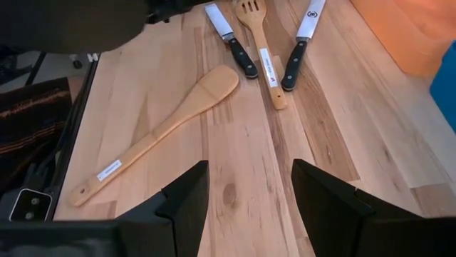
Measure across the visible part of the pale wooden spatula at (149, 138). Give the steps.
True span ≈ 31.4 cm
Edge pixels: (69, 202), (234, 71)
Apparent span = √((234 − 69)² + (202 − 71)²) = 211 px
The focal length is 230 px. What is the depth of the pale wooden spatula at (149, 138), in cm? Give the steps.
Depth = focal length × true span ÷ apparent span = 230 × 31.4 ÷ 211 = 34.2 cm
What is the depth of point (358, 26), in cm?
39.6
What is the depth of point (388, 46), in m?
0.347
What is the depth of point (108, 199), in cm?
31.6
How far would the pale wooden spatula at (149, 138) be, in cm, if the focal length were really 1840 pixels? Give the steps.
Depth = focal length × true span ÷ apparent span = 1840 × 31.4 ÷ 211 = 273.8 cm
